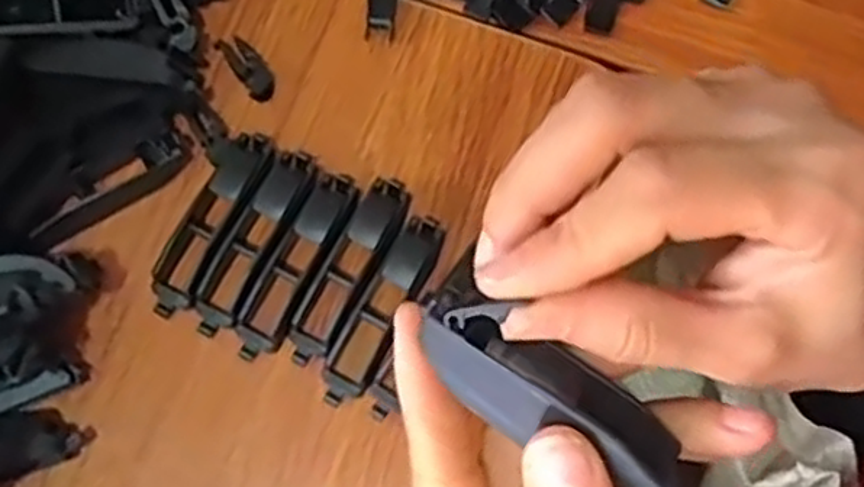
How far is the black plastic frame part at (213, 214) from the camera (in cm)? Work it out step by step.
Edge pixels: (253, 134), (161, 316)
Actual size ≈ 7.9 cm
Size in the image = √((253 - 161)² + (316 - 134)²) = 204 px
Focal length ≈ 900 px
Distance from the camera = focal length × actual size / size in the image = 900 × 7.9 / 204 = 34.9 cm
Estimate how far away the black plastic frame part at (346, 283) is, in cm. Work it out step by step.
Edge pixels: (400, 182), (295, 361)
Actual size ≈ 7.9 cm
Size in the image = √((400 - 295)² + (361 - 182)²) = 208 px
Distance from the camera = focal length × actual size / size in the image = 900 × 7.9 / 208 = 34.2 cm
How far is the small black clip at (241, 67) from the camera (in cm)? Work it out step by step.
Edge pixels: (221, 38), (267, 101)
Actual size ≈ 3.2 cm
Size in the image = √((267 - 221)² + (101 - 38)²) = 78 px
Distance from the camera = focal length × actual size / size in the image = 900 × 3.2 / 78 = 36.9 cm
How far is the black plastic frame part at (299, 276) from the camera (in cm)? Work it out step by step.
Edge pixels: (343, 175), (244, 358)
Actual size ≈ 7.9 cm
Size in the image = √((343 - 244)² + (358 - 175)²) = 208 px
Distance from the camera = focal length × actual size / size in the image = 900 × 7.9 / 208 = 34.2 cm
